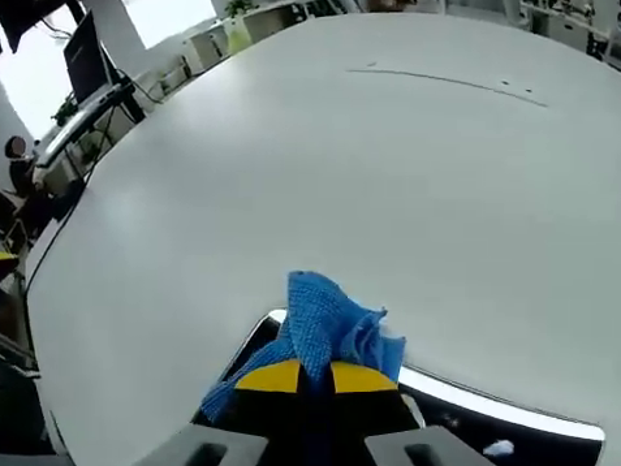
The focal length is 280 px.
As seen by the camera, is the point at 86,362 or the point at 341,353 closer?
the point at 341,353

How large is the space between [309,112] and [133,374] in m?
0.32

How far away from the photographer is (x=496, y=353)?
0.11 meters

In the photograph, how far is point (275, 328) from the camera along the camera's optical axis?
0.15 meters

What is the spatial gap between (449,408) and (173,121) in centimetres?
55.0

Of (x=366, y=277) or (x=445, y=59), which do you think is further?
(x=445, y=59)

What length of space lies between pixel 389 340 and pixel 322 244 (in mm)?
83

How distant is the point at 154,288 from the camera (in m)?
0.19

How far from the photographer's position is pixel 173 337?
6.32 inches

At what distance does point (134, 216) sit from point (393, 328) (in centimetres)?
28.8

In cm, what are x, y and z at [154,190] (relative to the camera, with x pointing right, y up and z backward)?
(-18.7, 5.2, -28.8)

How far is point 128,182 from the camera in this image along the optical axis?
334 millimetres

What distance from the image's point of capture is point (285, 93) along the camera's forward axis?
36.0cm

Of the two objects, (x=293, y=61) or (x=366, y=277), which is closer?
(x=366, y=277)

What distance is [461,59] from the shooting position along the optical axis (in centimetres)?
34.1

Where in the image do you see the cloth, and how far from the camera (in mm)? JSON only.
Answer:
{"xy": [327, 324], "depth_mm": 105}

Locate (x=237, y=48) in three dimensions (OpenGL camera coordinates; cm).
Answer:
(-99.2, 260.9, -311.7)

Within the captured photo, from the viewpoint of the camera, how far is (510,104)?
9.38 inches
